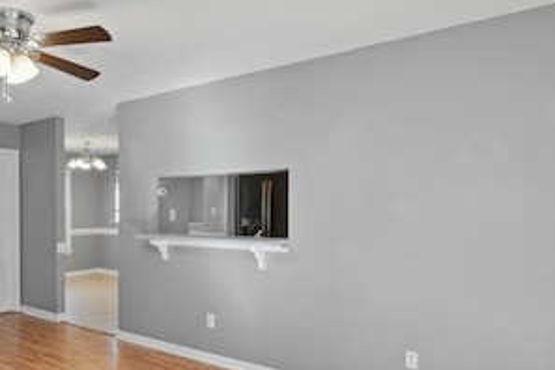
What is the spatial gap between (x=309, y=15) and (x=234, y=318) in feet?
8.17

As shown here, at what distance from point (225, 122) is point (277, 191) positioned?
78cm

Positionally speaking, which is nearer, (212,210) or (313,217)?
(313,217)

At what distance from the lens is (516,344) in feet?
11.0

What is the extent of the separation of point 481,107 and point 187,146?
233 centimetres

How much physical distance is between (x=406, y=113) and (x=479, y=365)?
1653 mm

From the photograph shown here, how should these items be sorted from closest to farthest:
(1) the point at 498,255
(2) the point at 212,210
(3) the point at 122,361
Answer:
(1) the point at 498,255 < (3) the point at 122,361 < (2) the point at 212,210

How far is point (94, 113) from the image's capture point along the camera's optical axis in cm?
549

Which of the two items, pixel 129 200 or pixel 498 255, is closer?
pixel 498 255

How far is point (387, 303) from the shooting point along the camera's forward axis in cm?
370

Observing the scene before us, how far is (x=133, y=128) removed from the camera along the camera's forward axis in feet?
16.3

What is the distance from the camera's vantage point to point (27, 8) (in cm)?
257

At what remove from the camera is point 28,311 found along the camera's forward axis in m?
5.87

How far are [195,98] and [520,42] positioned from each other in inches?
95.6

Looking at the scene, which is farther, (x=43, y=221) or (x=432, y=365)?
(x=43, y=221)

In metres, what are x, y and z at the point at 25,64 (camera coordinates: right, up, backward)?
(-1.38, 0.67, -2.50)

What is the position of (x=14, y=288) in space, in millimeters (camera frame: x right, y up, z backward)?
(-3475, -1381, -5920)

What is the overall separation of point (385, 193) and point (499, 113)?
0.80 m

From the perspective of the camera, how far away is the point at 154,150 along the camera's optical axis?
4830mm

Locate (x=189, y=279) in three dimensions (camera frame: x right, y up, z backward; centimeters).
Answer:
(-83, -88, -454)

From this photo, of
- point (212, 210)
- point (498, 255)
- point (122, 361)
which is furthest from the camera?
point (212, 210)

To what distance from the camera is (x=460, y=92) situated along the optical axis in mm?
3539

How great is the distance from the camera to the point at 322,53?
3.91 m
